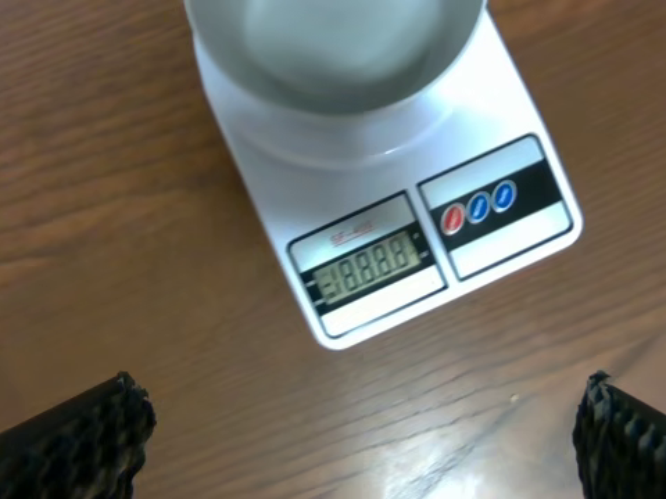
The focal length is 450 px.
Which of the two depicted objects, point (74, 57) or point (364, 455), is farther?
point (74, 57)

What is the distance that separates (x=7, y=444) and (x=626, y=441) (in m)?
0.101

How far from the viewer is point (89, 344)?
25.9 centimetres

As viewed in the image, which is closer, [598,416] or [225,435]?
[598,416]

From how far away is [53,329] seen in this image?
0.857ft

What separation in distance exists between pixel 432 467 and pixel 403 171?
0.518 ft

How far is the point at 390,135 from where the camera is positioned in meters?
0.210

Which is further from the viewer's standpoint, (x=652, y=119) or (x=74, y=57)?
(x=74, y=57)

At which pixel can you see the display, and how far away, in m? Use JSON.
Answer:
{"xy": [366, 264], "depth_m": 0.229}

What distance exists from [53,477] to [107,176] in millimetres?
221

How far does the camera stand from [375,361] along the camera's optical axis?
0.798ft

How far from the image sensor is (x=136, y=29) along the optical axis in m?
0.269

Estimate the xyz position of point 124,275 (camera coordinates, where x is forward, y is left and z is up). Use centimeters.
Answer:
(26.0, 11.6, -1.4)

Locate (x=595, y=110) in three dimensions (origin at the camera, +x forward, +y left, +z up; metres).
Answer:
(0.242, -0.148, 0.079)

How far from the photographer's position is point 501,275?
0.227 meters

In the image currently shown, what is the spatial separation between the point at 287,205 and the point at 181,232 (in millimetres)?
69

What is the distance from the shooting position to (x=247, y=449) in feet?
0.808

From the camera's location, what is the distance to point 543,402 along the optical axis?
0.234 meters
